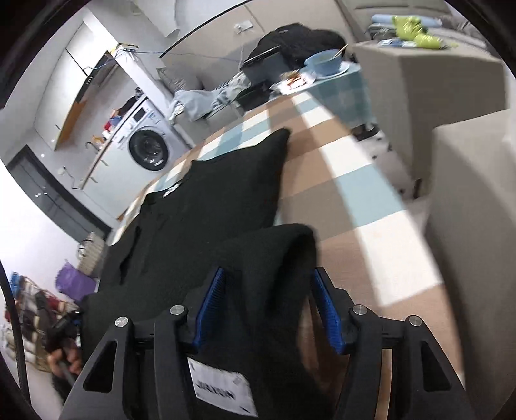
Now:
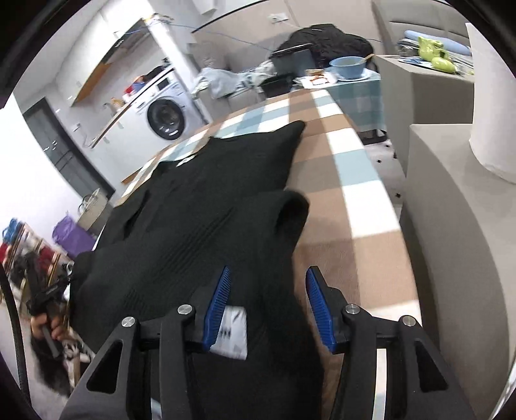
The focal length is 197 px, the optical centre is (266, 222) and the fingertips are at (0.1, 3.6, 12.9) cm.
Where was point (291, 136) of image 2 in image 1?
[276, 147]
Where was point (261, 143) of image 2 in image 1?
[245, 159]
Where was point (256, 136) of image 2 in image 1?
[240, 153]
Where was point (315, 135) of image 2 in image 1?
[302, 141]
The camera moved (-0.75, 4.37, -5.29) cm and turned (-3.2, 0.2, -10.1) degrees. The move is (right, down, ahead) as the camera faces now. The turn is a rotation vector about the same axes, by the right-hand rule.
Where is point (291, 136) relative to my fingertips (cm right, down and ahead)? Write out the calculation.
Same point in image 1: (276, 147)
Lens distortion: too large to triangulate
Depth ≈ 26.4 cm
Right of the camera ≈ 3.5 cm
Down from the camera ≈ -12.4 cm
Offset = (right, down, depth) − fingertips = (3.5, -12.4, 26.4) − (0.1, 3.6, 12.9) = (3.4, -16.0, 13.5) cm
Between the fingers? no
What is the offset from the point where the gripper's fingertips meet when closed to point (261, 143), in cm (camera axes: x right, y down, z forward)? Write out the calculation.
Same point in image 1: (245, 159)
Lens distortion: too large to triangulate
Depth ≈ 28.9 cm
Right of the camera ≈ -0.8 cm
Down from the camera ≈ -12.4 cm
Offset = (right, down, depth) − fingertips = (-0.8, -12.4, 28.9) − (0.1, 3.6, 12.9) = (-0.9, -16.0, 16.0) cm
Between the fingers? no
